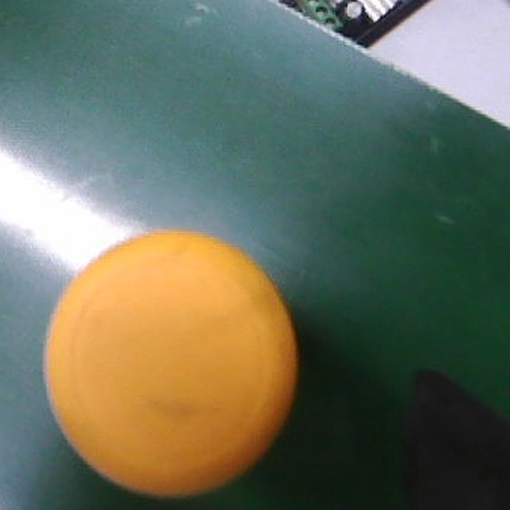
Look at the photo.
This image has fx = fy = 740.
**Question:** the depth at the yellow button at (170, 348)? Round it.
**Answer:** 12 cm

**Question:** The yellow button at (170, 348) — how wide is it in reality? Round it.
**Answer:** 4 cm

